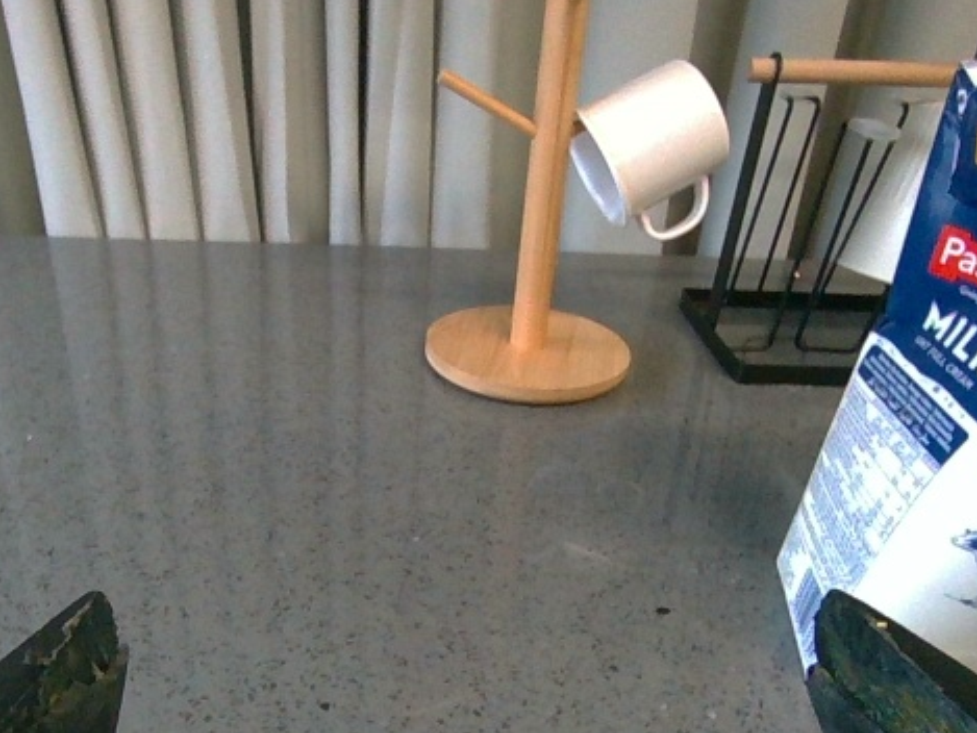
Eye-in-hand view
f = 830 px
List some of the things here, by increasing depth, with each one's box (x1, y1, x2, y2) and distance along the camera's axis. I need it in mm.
1. white mug: [571, 60, 729, 239]; 439 mm
2. white mug: [840, 100, 944, 285]; 473 mm
3. black dish rack: [679, 54, 956, 385]; 610 mm

